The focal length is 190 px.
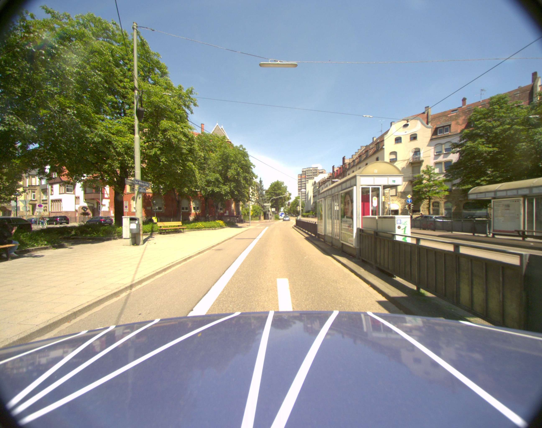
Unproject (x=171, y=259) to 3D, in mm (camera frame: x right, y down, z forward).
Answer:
(-3619, 1580, 6866)

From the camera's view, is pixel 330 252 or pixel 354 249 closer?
pixel 354 249

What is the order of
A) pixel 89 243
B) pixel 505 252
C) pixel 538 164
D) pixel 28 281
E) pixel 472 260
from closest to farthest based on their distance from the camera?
1. pixel 472 260
2. pixel 28 281
3. pixel 505 252
4. pixel 89 243
5. pixel 538 164

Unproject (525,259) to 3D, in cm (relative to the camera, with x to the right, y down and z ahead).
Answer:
(893, 152, 671)

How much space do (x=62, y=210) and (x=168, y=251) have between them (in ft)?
175

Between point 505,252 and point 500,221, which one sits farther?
point 500,221

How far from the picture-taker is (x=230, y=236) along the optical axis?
48.1ft

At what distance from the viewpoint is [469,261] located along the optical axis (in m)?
2.34

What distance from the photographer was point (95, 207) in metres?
42.5

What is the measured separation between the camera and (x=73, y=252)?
7.42 meters

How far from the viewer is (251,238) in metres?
13.6

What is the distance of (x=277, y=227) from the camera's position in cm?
2404

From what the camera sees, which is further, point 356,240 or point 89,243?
point 89,243

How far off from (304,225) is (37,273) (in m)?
14.4

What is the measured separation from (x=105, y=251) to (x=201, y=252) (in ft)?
12.8

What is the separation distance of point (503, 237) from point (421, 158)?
1259 inches

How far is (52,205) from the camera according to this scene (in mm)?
43112

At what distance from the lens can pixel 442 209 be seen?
111 ft

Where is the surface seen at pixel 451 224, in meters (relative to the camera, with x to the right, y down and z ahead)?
(12.47, 0.56, 13.19)

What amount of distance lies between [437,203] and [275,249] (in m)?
39.3

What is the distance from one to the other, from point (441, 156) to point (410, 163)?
455cm

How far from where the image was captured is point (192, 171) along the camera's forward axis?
1688cm

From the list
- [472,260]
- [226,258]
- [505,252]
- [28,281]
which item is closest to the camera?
[472,260]
